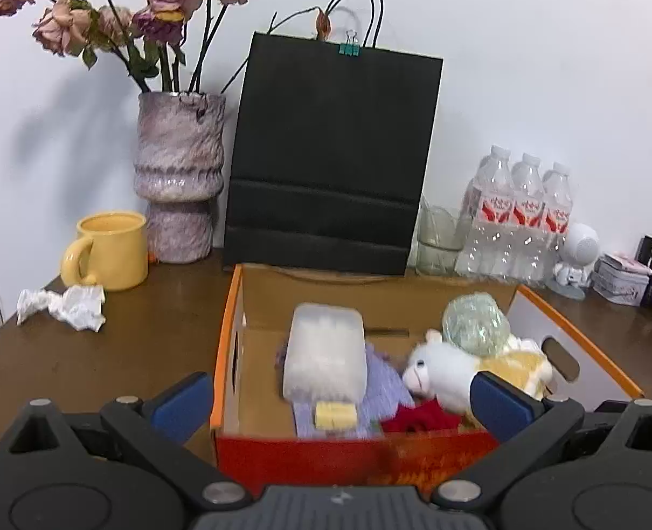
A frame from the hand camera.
At what distance from the camera does the spot at pixel <233, 469> appear? (Unit: centimeters) Answer: 19.8
Checking: how far is the spot at pixel <249, 427> from my camera right now? (Unit: centimeters) Answer: 28.4
How far is the spot at pixel <249, 427> to the spot at pixel <548, 55>? (Unit: centimeters) Answer: 70.7
What depth would a depth sensor at the camera report for the spot at pixel <128, 218>? (Unit: centimeters) Answer: 49.8
I want to know how far the spot at pixel <394, 229> is from the camera. (Unit: centimeters) Answer: 53.6
Assess if the spot at pixel <548, 55> is at a larger distance from the camera than the spot at pixel <337, 371>. (Y/N) Answer: Y
